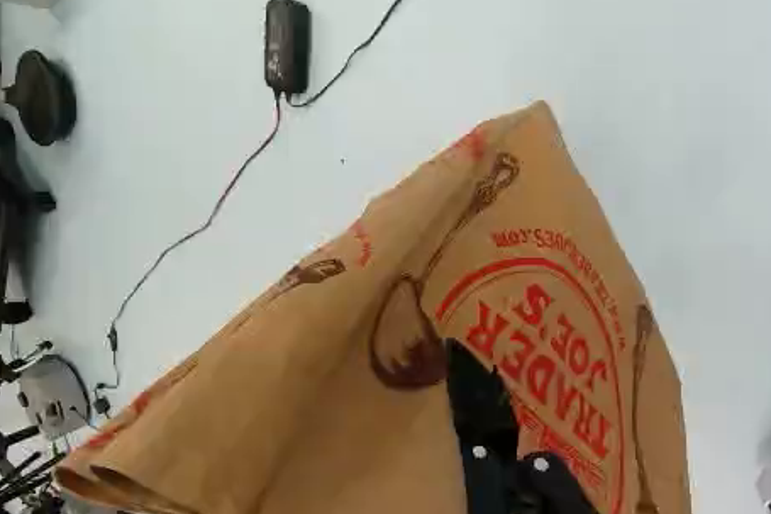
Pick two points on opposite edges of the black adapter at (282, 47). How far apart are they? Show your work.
Actual size ~ 9.4 cm
Edges: (265, 47), (309, 47)
Size in pixels = 309 - 265 = 44 px
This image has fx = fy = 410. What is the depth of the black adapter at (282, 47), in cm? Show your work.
Distance from the camera = focal length * actual size / size in pixels = 410 * 9.4 / 44 = 87.6 cm
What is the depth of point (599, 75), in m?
0.634
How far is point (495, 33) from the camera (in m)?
0.695
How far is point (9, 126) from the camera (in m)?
1.702
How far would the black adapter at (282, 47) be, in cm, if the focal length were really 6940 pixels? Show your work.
Distance from the camera = focal length * actual size / size in pixels = 6940 * 9.4 / 44 = 1482.6 cm
